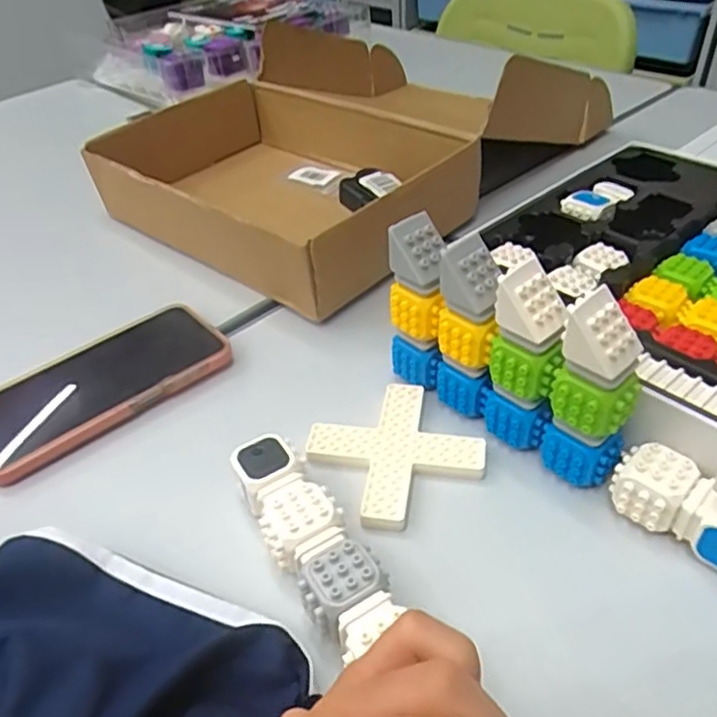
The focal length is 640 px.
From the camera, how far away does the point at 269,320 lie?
1.620 ft

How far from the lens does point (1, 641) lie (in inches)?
9.67

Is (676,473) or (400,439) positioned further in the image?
(400,439)

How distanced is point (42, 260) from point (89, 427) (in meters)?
0.873

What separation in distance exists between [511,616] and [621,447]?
0.352 feet

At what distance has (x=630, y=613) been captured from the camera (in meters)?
0.294

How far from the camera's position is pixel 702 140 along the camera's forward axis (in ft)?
2.221

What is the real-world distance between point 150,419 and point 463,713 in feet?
0.996

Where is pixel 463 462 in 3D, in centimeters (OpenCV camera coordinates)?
(5.9, 5.9, 36.3)

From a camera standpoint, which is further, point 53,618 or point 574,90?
point 574,90

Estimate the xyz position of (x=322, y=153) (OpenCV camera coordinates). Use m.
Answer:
(-0.039, -0.220, 0.688)

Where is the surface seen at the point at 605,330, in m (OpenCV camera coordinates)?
(0.115, -0.013, 0.297)

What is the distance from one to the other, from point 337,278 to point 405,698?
0.333 m

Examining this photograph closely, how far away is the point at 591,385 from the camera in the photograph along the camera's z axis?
308 mm

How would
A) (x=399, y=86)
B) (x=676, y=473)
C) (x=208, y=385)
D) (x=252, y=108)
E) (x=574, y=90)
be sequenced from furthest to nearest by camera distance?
(x=399, y=86)
(x=252, y=108)
(x=574, y=90)
(x=208, y=385)
(x=676, y=473)

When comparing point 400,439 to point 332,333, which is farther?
point 332,333

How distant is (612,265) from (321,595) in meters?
0.295

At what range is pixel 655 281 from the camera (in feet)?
1.378

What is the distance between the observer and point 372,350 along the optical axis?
47.2 cm

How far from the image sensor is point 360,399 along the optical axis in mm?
455

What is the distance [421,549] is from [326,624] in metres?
0.074

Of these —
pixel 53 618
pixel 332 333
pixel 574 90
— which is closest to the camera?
pixel 53 618

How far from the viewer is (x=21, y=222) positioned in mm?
1094
